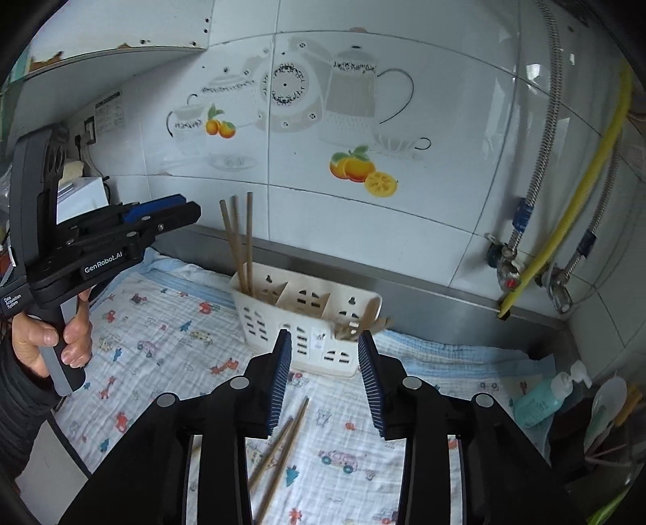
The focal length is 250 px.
(1) What distance is the point at (253, 396) from the camera at? Measure in m. Tell me briefly.
Solution: Somewhere near 0.078 metres.
(2) Distance of the point at (369, 353) from the lens? Measure in m. Tell me briefly.
Solution: About 0.105 metres.
(3) Along the viewing direction, how far away is the point at (117, 194)? Measure in m. Tell me briefly.
Solution: The point at (117, 194) sits about 0.507 metres away.
(4) Quick one: the point at (384, 398) or the point at (199, 337), which is farther out from the camera? Tell me briefly.
Solution: It would be the point at (199, 337).
(5) What distance is there between the point at (380, 300) and the point at (253, 396)? Measure in m. Tell me briefly.
Solution: That's roughly 0.252 metres.
(6) Please give distance of the point at (384, 398) from the point at (117, 194). Measure in m. Tell me briefly.
Solution: That's roughly 0.797 metres.
(7) the depth at the point at (299, 151)? Measure in m. Tell me briefly.
Solution: I'd say 0.331 metres.
